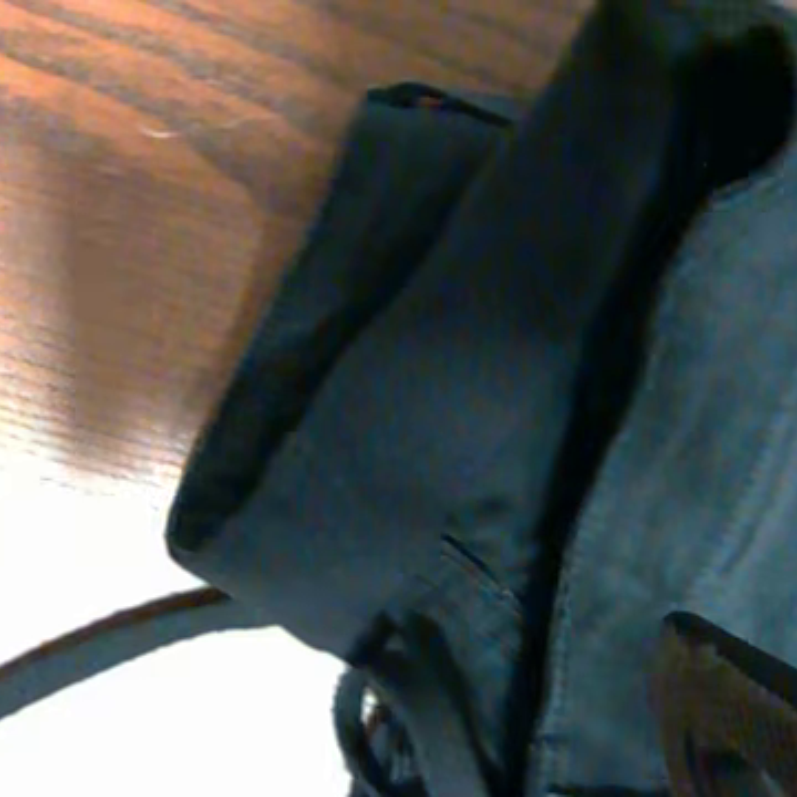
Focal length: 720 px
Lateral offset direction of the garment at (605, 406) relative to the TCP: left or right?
The garment at (605, 406) lies to the gripper's right.
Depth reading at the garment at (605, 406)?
The camera is separated from the garment at (605, 406) by 15.8 cm.
